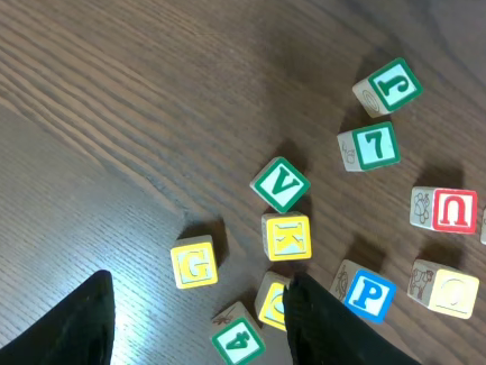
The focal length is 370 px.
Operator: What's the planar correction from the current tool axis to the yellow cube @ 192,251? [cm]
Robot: 0.2 left, then 9.9 down
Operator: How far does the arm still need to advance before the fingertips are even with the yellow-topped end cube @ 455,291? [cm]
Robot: 11.7
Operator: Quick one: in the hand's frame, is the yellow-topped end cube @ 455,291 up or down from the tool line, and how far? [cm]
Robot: 11.9 down
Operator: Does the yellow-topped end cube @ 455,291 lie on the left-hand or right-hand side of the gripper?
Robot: right
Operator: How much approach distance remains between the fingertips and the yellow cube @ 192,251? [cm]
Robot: 13.6
